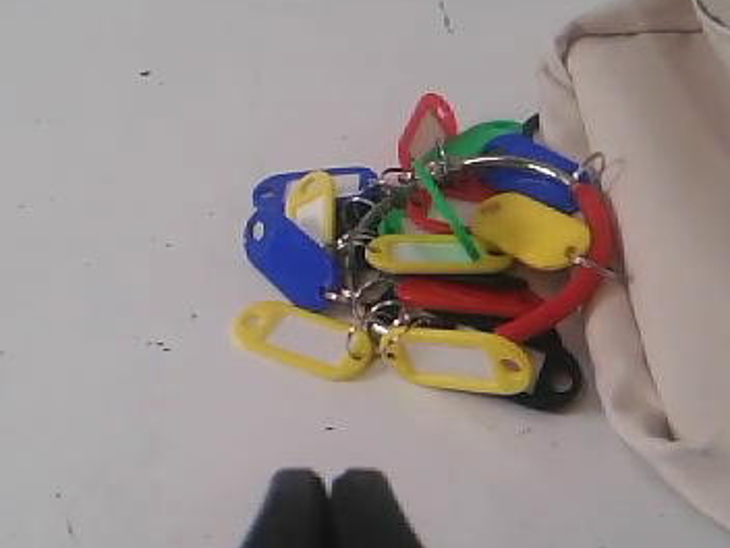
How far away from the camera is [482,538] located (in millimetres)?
268

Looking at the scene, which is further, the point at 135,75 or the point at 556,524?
the point at 135,75

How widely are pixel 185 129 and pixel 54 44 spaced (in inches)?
3.84

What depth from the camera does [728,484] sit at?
0.849 feet

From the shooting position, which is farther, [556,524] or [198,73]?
[198,73]

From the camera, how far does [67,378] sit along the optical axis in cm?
31.2

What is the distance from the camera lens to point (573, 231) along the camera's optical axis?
318 millimetres

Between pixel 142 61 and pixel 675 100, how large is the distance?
0.747ft

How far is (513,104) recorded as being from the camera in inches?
16.35

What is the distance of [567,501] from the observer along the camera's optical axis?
27.7 cm

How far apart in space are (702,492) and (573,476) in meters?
0.033

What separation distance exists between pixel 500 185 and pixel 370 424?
0.102 metres

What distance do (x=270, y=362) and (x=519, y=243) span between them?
0.086 meters

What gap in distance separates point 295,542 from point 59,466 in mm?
209

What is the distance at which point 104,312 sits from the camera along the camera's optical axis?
333 millimetres

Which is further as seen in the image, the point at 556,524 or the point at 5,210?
the point at 5,210

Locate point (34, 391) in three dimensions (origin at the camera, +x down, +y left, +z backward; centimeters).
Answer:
(3.6, 10.1, -30.8)

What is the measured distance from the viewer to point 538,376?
0.298m

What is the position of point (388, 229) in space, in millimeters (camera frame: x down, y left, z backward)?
(-15, -8, -344)

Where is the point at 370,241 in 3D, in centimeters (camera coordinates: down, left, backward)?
(-1.0, -0.2, -33.2)

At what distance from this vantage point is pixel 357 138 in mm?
402
